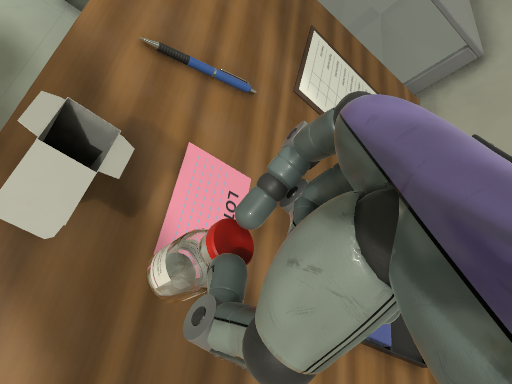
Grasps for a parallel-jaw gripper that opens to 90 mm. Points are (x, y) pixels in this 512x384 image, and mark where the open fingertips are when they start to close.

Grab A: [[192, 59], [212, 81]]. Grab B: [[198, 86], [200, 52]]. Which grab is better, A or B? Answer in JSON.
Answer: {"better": "B", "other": "finger_hits_object"}

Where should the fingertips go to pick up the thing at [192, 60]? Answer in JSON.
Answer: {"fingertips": [[202, 59], [202, 81]]}

